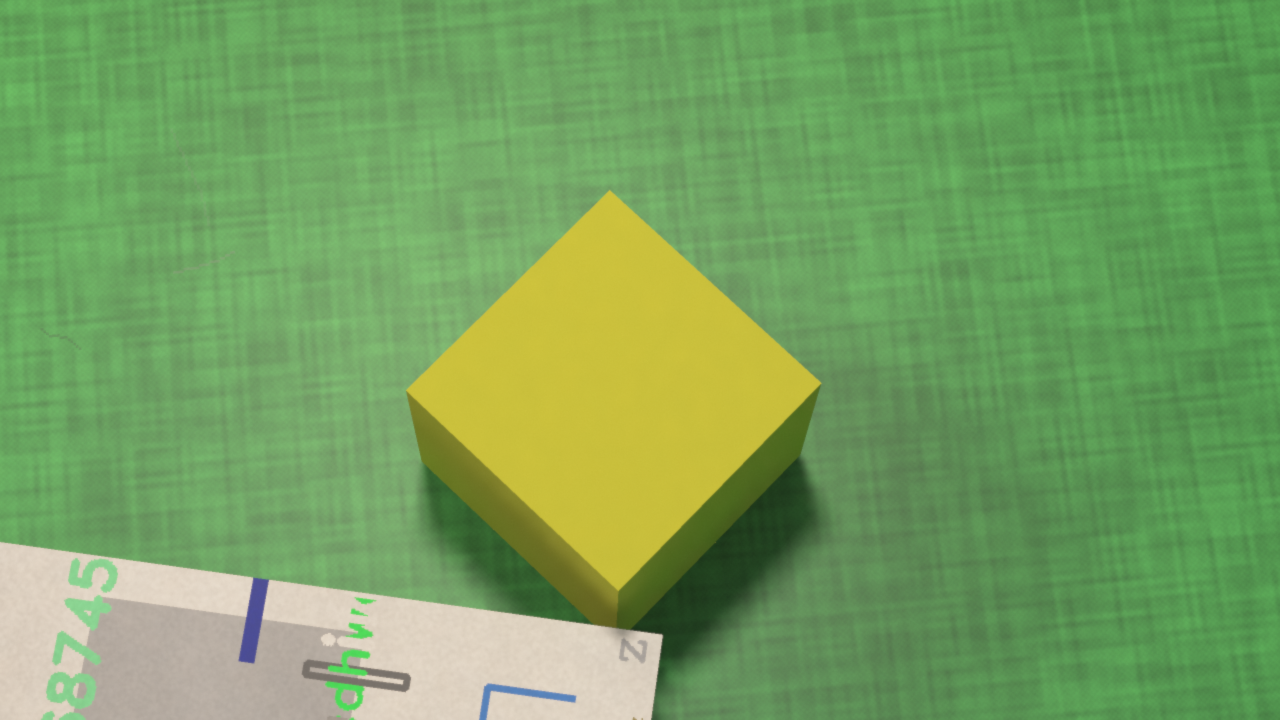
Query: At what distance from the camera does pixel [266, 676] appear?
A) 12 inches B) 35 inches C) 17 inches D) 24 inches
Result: C)
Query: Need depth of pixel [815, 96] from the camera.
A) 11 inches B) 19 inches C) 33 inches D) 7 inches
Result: B)
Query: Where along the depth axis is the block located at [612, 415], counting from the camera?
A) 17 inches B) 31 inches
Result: A)
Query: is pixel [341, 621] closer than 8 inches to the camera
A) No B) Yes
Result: A)
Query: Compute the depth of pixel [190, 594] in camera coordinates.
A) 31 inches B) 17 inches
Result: B)
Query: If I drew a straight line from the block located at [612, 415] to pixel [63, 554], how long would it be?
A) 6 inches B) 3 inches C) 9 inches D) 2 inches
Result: B)
